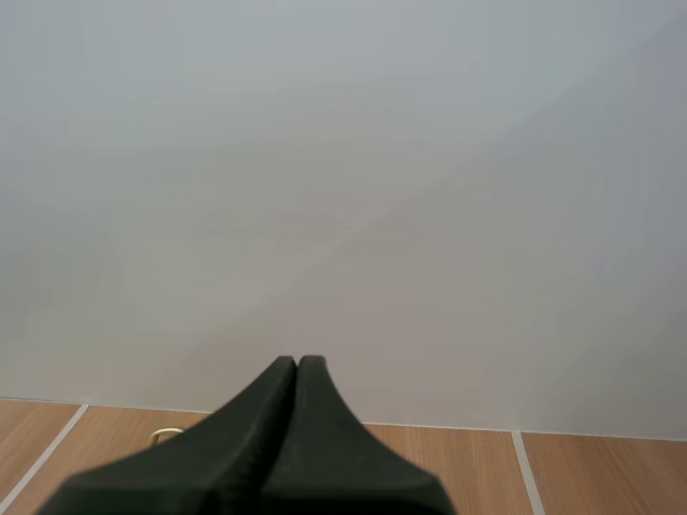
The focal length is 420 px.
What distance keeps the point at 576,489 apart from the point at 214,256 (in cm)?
48.2

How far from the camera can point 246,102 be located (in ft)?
1.17

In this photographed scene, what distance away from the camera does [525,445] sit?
0.52m

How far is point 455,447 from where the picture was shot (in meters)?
0.52

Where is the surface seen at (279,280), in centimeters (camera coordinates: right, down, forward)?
(-7.2, 2.0, 45.3)

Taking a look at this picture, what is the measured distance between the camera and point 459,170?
366mm

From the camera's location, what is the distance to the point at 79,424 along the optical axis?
0.58 metres

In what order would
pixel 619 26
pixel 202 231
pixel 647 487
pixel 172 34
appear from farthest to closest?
1. pixel 647 487
2. pixel 202 231
3. pixel 172 34
4. pixel 619 26

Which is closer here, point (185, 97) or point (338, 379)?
point (185, 97)

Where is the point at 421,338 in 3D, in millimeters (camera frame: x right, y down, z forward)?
(85, 87, 474)

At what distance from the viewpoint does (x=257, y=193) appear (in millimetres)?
400

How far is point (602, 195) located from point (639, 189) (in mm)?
29

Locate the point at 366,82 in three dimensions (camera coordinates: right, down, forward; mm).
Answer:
(17, -146, 336)

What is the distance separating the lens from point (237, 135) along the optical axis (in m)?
0.37

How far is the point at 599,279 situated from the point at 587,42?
221 mm

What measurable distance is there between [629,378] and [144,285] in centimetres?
56.8

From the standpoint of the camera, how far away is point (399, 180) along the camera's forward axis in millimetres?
378

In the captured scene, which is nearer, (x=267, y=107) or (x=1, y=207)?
(x=267, y=107)

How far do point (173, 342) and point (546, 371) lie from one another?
454 mm

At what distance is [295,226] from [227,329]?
17.2cm

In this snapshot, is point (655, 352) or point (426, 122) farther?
point (655, 352)

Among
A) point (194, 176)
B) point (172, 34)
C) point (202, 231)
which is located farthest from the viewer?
point (202, 231)

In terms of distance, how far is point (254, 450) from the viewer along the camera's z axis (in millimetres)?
66
